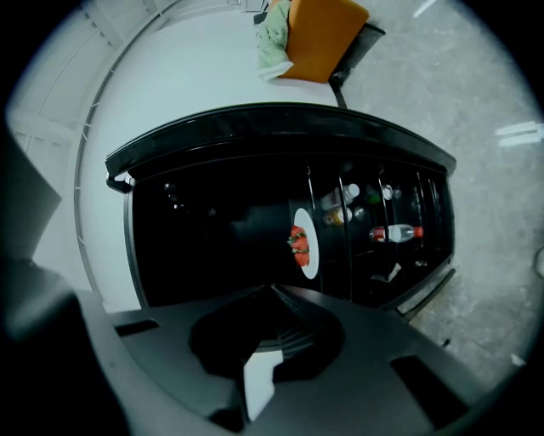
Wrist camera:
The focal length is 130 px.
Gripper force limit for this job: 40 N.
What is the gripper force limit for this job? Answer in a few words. 40 N
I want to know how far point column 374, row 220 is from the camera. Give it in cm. Depth: 50.1 centimeters.
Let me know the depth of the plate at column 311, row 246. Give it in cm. About 25.7 centimeters.
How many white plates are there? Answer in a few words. One white plate
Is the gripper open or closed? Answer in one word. Closed
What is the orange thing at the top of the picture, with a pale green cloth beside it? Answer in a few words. An orange box-like object
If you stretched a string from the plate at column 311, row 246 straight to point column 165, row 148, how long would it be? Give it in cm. My estimate is 31.1 centimeters.
